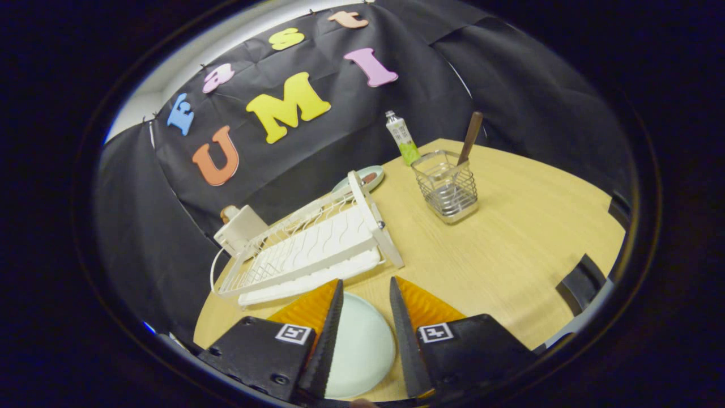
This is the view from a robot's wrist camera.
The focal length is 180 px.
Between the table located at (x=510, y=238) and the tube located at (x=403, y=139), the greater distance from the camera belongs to the tube.
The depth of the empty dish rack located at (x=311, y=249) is 40cm.
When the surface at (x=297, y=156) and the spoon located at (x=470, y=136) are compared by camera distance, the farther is the surface at (x=297, y=156).
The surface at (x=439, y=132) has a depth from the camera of 78cm.
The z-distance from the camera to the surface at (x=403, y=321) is 8cm.
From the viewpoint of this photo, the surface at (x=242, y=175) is 75cm away.
